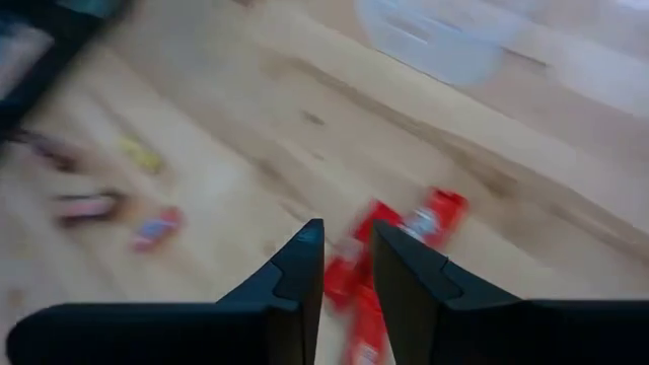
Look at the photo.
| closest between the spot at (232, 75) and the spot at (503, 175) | The spot at (503, 175) |
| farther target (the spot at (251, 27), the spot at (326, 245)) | The spot at (251, 27) |
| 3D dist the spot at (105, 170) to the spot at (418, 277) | 43.3cm |
